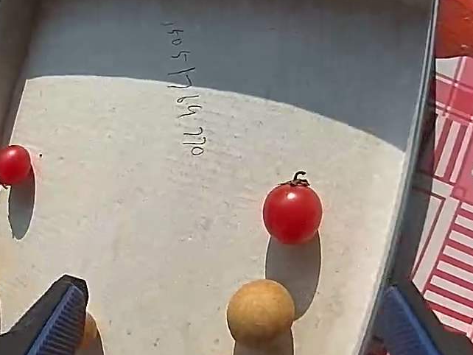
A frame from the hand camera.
The tray @ column 306, row 37 needs to end up where the red cherry tomato @ column 293, row 213 is; how far left/right, up/down and forward/back should it go by the camera's axes? In centimetres, please. Answer: 0.9 cm to the left; 6.9 cm down; 2.0 cm back
Based on the photo, is the red cherry tomato @ column 293, row 213 too wide to grip with fingers that open to 4 cm? Answer: nope
